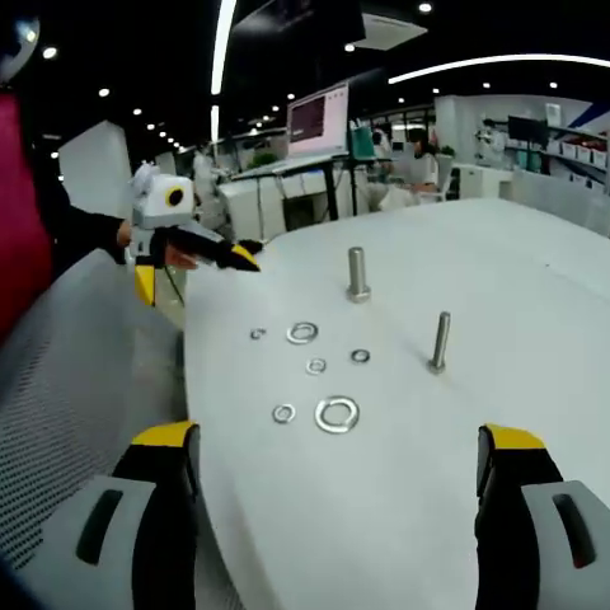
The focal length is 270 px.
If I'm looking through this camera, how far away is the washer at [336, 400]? approx. 215 millimetres
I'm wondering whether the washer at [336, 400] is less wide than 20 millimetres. no
